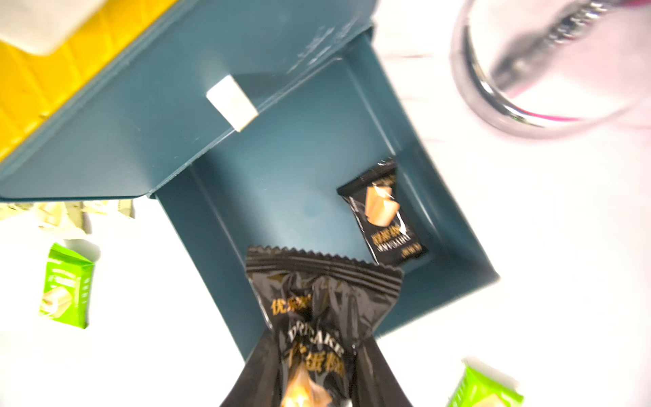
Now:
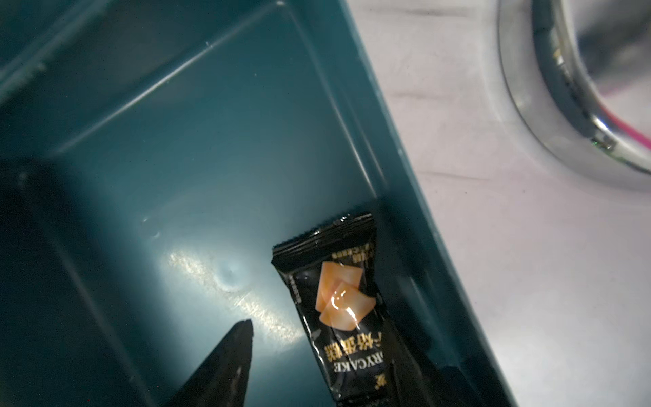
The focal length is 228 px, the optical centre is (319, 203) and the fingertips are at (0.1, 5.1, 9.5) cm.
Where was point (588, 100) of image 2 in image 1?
[500, 98]
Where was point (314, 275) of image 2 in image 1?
[363, 196]
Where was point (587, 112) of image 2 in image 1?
[501, 103]
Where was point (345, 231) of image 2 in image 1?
[378, 171]
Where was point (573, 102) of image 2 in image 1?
[492, 97]
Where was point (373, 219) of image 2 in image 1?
[394, 163]
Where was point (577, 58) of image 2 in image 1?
[487, 77]
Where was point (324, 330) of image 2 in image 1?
[371, 227]
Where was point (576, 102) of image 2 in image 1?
[493, 97]
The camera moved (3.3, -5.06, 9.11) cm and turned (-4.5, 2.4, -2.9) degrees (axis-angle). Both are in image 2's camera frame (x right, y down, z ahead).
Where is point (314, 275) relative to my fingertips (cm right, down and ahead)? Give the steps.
Match in image 1: (363, 196)
Lens distortion: small
Corrected for the turn = (363, 196) rotated by (4.5, -2.4, 2.9) degrees = (354, 180)
Disparity in y = 180 - 275 = -95 px
Pixels from centre = 180 - 203 = -23 px
Depth = (focal length * move down - pixels from centre * move ahead) / disparity = (228 * (-5.06) - (-23) * 9.11) / (-95) = (-1153.68 - (-209.53)) / (-95) = -944.15 / (-95) = 9.9 cm
Right of the camera ~ -0.2 cm
Down from the camera ~ 2.9 cm
Offset = (right, down, depth) - fingertips = (-0.2, 2.9, 9.9) - (0.1, 5.1, 9.5) = (-0.3, -2.2, 0.4) cm
Between the fingers? maybe
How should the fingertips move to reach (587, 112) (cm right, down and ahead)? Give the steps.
Match in image 1: (501, 103)
Lens distortion: small
Corrected for the turn = (501, 103) rotated by (4.5, -2.4, 2.9) degrees = (497, 94)
Disparity in x = 497 - 587 = -90 px
Pixels from centre = 497 - 319 = 178 px
Depth = (focal length * move right - pixels from centre * move ahead) / disparity = (228 * 3.3 - 178 * 9.11) / (-90) = (752.4 - 1621.58) / (-90) = -869.18 / (-90) = 9.7 cm
Right of the camera ~ 11.5 cm
Down from the camera ~ -3.6 cm
Offset = (right, down, depth) - fingertips = (11.5, -3.6, 9.7) - (0.1, 5.1, 9.5) = (11.4, -8.7, 0.2) cm
Between the fingers? no
